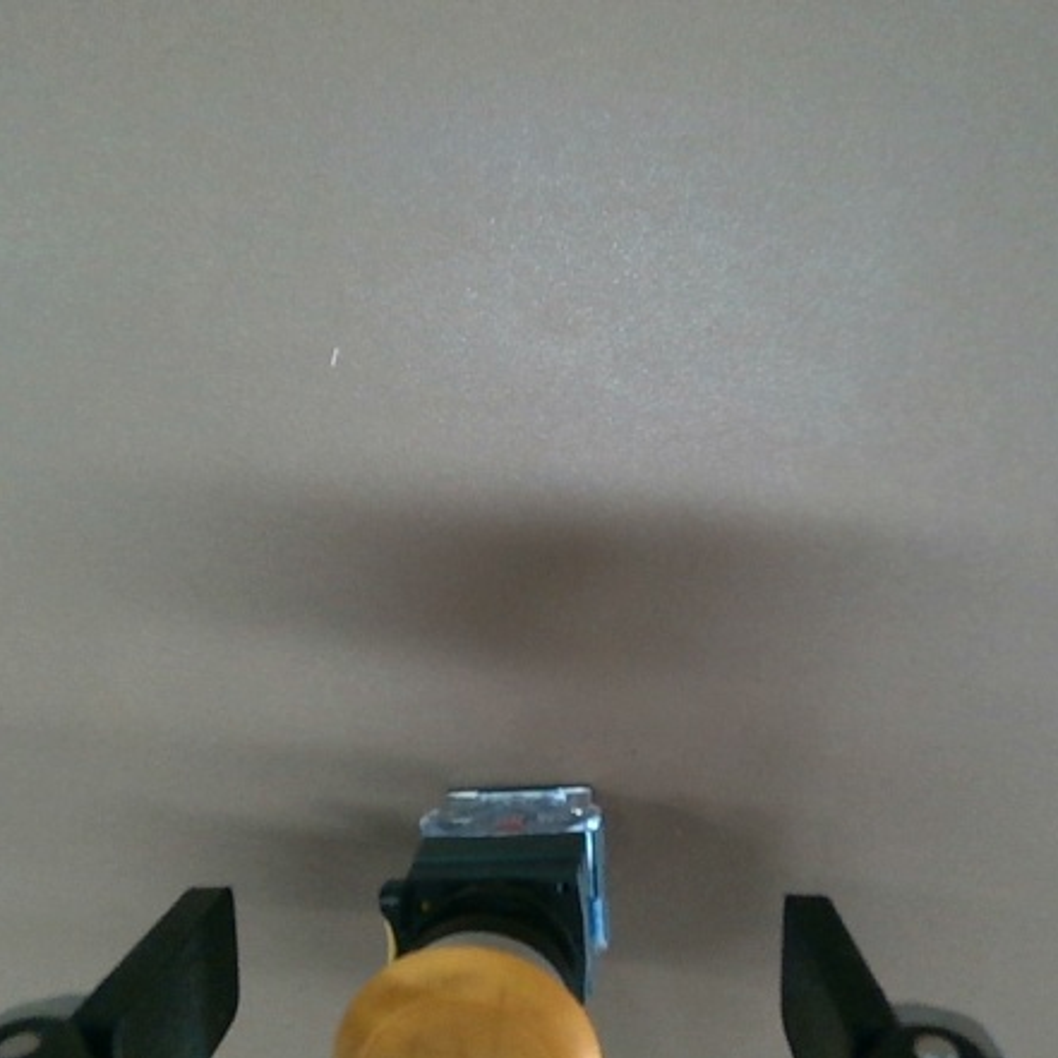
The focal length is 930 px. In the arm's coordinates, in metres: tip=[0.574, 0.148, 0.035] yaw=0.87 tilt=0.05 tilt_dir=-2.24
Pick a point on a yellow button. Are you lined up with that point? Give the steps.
Yellow button: pixel (464, 1049)
Going straight down, the gripper lands at: (518, 917)
Gap right in the picture ≈ -0.004 m
Gap up in the picture ≈ 0.000 m
Picture right, in the arm's axes = (cos(yaw), sin(yaw)) = (cos(0.87), sin(0.87)) = (0.645, 0.764)
Picture up, in the arm's axes = (-sin(yaw), cos(yaw)) = (-0.764, 0.645)
Move = gap right × picture right + gap up × picture up = -0.004 × (0.645, 0.764) + 0.000 × (-0.764, 0.645) = (-0.003, -0.003) m
Goal = tip + move = (0.574, 0.148) + (-0.003, -0.003) = (0.571, 0.145) m
Distance to move = √((-0.003)² + (-0.003)²) = 0.004 m
Lined up (within 0.02 m)? 0.004 < 0.02, so yes
